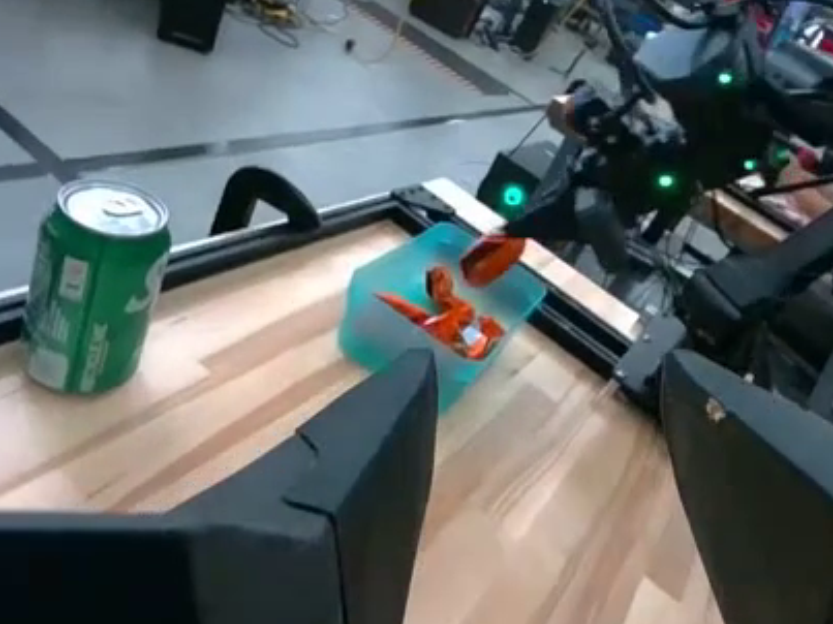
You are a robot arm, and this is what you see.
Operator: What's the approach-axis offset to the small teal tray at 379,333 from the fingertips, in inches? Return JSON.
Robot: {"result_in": 14.9}
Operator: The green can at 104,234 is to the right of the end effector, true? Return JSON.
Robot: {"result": false}
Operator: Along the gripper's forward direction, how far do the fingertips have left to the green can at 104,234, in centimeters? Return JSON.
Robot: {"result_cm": 23.4}
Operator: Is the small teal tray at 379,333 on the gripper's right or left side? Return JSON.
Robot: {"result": "left"}
